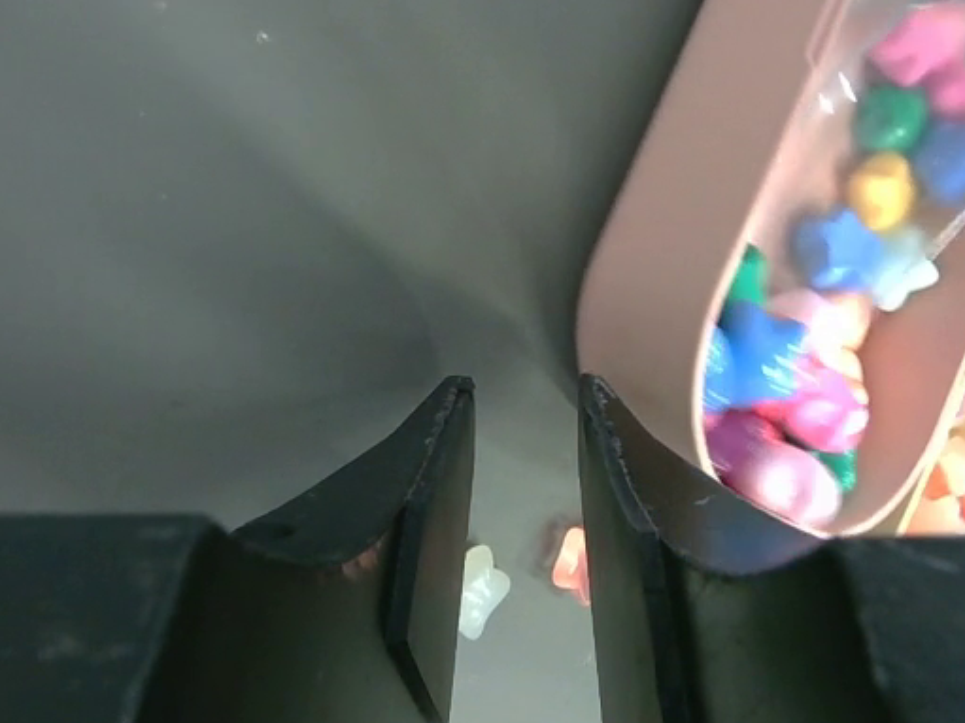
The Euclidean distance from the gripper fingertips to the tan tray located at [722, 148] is 62 millimetres.
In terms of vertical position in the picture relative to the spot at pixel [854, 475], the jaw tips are further up.
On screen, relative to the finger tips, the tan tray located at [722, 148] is higher.
